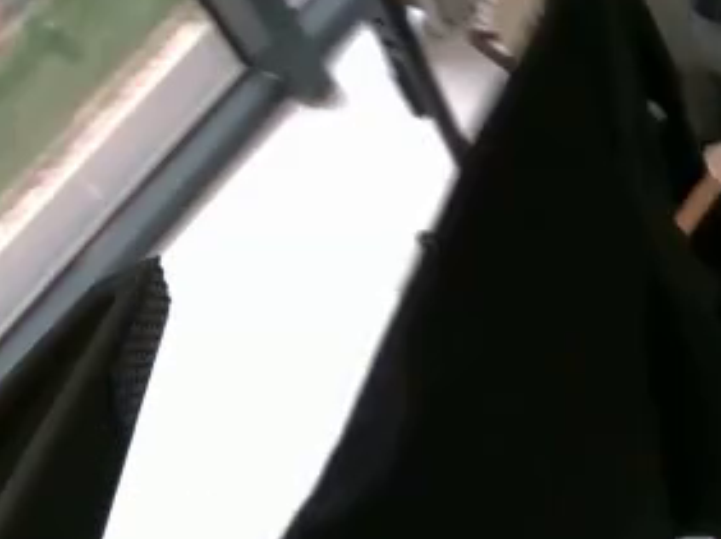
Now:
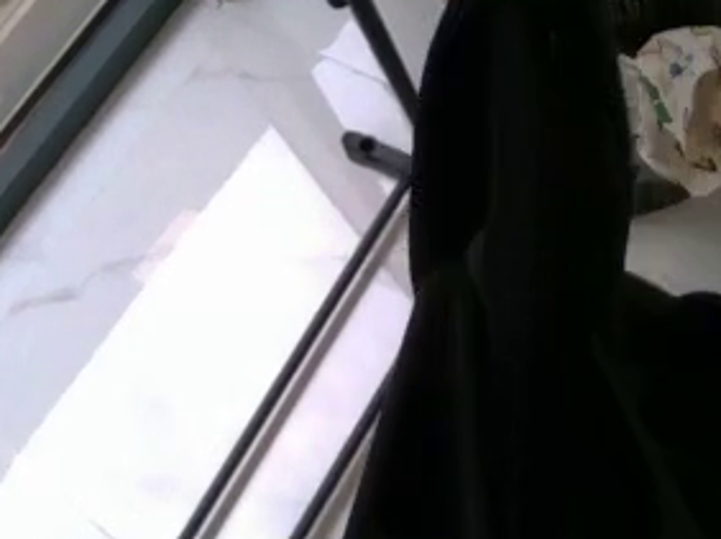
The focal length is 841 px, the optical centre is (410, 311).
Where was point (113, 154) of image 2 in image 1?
[195, 247]
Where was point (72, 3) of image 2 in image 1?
[168, 108]
